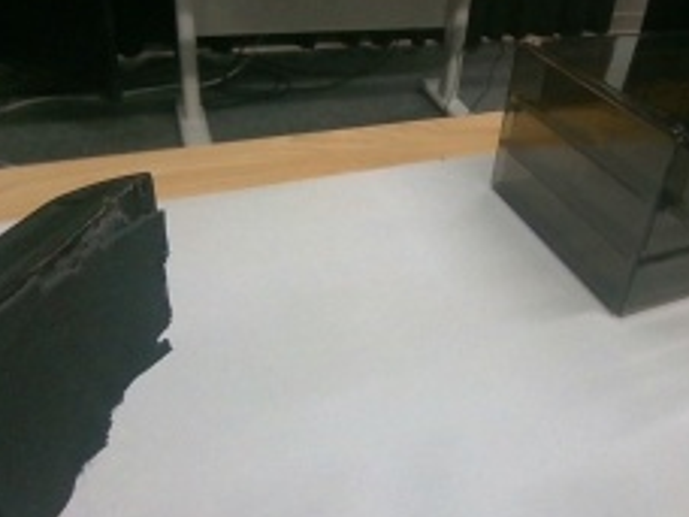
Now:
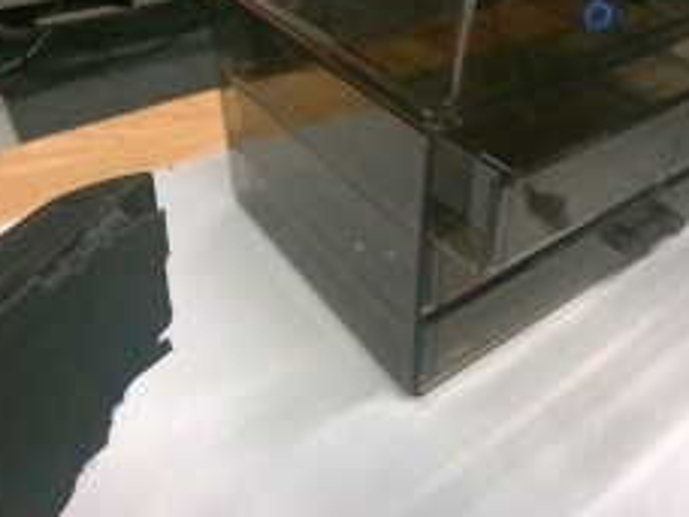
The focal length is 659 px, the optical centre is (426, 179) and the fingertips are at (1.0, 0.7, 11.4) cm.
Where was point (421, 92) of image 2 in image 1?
[667, 122]
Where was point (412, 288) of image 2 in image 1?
[640, 238]
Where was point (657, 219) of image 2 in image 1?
out of view
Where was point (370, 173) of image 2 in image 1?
[622, 168]
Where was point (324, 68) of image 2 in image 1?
[605, 104]
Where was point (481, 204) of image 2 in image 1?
out of view
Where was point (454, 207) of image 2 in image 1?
[674, 191]
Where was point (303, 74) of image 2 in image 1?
[580, 108]
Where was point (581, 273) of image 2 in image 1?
out of view
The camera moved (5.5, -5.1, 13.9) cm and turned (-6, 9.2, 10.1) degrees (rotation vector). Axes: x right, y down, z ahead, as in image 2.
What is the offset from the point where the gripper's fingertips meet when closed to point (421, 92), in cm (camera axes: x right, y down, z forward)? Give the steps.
In image 1: (667, 122)
Lens distortion: small
Without the rotation = (667, 122) rotated by (6, -9.2, -10.1) degrees = (537, 24)
Parallax in x = 537 - 421 = 116 px
Pixels from centre = 537 - 426 = 111 px
Depth = (focal length · move right - pixels from centre · move ahead) / parallax = (659 · 5.5 - 111 · 13.9) / 116 = (3624.5 - 1542.9) / 116 = 2081.6 / 116 = 17.9 cm
Right of the camera = (x - centre x) · depth / focal length = (421 - 426) · 17.9 / 659 = -0.1 cm
Down from the camera = (y - centre y) · depth / focal length = (92 - 179) · 17.9 / 659 = -2.4 cm
Offset = (right, down, depth) - fingertips = (-0.1, -2.4, 17.9) - (1.0, 0.7, 11.4) = (-1.1, -3.1, 6.5) cm
Between the fingers? no
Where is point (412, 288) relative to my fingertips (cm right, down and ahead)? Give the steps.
In image 1: (640, 238)
Lens distortion: small
Without the rotation = (640, 238) rotated by (6, -9.2, -10.1) degrees = (529, 140)
Parallax in y = 140 - 288 = -148 px
Pixels from centre = 140 - 179 = -39 px
Depth = (focal length · move down - pixels from centre · move ahead) / parallax = (659 · (-5.1) - (-39) · 13.9) / (-148) = (-3360.9 - (-542.1)) / (-148) = -2818.8 / (-148) = 19.0 cm
Right of the camera = (x - centre x) · depth / focal length = (412 - 426) · 19.0 / 659 = -0.4 cm
Down from the camera = (y - centre y) · depth / focal length = (288 - 179) · 19.0 / 659 = 3.1 cm
Offset = (right, down, depth) - fingertips = (-0.4, 3.1, 19.0) - (1.0, 0.7, 11.4) = (-1.4, 2.4, 7.6) cm
Between the fingers? no
